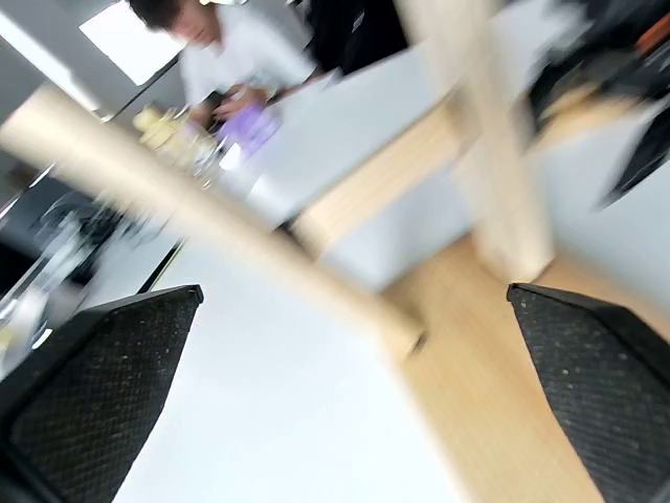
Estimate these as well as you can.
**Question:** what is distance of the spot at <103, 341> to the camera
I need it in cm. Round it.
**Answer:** 6 cm, roughly.

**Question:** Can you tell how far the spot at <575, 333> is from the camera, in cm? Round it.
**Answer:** It's about 7 cm away.

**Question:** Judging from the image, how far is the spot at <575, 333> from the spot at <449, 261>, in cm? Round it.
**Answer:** Around 19 cm, point to point.

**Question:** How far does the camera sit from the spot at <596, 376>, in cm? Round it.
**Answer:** Roughly 6 cm from the viewpoint.

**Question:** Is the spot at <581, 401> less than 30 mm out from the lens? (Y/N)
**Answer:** N.

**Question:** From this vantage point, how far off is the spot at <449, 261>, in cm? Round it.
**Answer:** It's 26 cm away.

